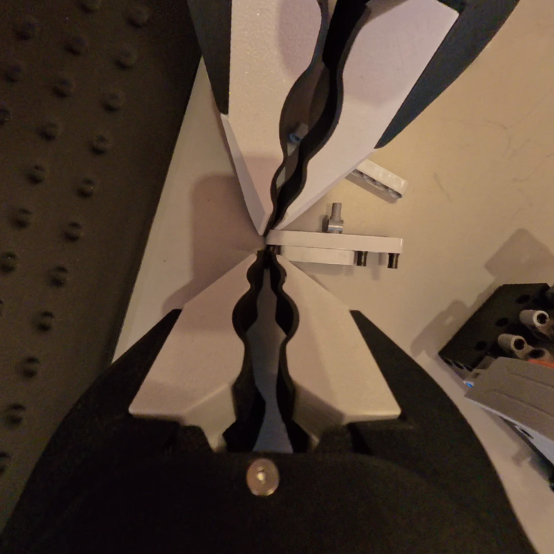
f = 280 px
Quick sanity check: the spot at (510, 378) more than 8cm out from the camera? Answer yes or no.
Yes.

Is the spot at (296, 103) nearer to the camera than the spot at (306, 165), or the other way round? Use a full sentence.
Between the spot at (296, 103) and the spot at (306, 165), the nearer to the camera turns out to be the spot at (306, 165).

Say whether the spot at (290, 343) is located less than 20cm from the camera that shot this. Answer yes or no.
Yes.

